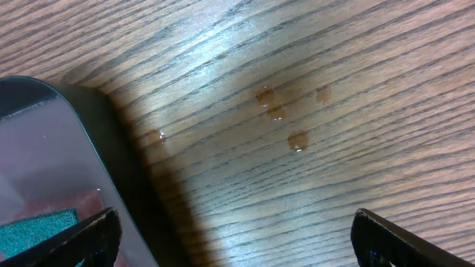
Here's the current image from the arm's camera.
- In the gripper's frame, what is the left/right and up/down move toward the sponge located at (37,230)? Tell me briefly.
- You'd move 111 mm to the left and 34 mm down.
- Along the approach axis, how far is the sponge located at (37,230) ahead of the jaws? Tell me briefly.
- The sponge located at (37,230) is 26 mm ahead.
